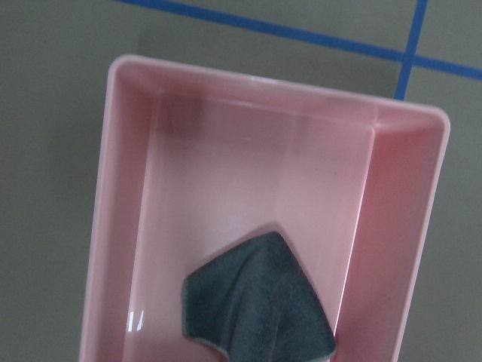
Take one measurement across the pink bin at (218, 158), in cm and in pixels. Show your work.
True size: about 24.5 cm
Opposite edges: (95, 207), (422, 242)
Apparent size = sqrt((422 - 95)^2 + (242 - 207)^2) = 329 px
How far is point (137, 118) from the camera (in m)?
0.30
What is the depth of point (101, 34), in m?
0.33
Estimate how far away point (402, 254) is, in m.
0.29
